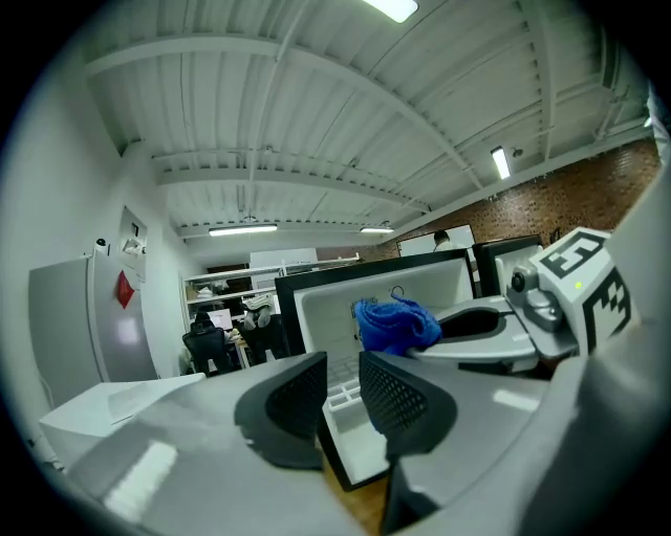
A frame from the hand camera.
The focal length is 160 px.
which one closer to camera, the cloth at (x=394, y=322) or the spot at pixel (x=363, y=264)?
The cloth at (x=394, y=322).
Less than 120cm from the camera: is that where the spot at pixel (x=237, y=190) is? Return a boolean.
False
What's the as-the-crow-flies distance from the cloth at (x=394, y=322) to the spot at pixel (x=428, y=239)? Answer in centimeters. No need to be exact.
234cm.
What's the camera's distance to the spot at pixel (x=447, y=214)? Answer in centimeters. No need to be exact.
356cm.
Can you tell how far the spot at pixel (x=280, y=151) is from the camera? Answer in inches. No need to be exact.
63in.
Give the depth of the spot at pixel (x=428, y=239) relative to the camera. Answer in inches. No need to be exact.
81in.
